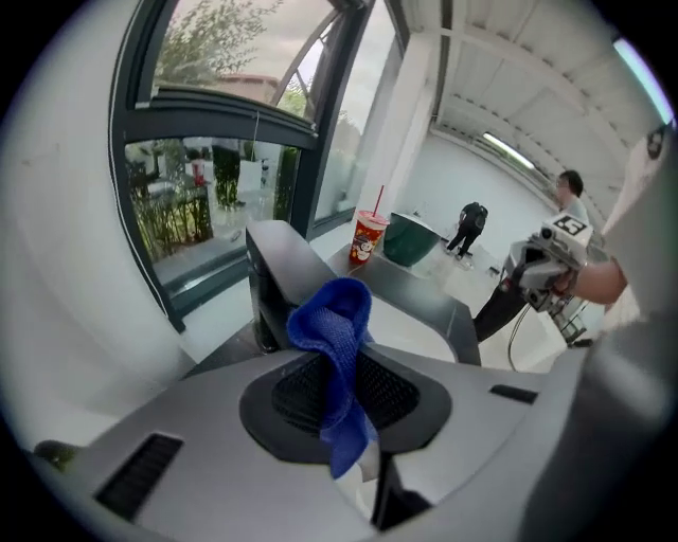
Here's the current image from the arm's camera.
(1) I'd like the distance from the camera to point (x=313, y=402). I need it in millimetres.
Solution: Close to 81 mm.
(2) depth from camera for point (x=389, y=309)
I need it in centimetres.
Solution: It's about 36 cm away.
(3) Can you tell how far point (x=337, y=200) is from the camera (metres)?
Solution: 1.60 m.
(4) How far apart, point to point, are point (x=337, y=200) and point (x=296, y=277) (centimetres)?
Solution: About 165 cm, straight-line.
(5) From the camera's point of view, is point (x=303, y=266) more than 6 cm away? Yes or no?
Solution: yes
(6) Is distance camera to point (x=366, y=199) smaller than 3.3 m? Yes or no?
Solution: yes
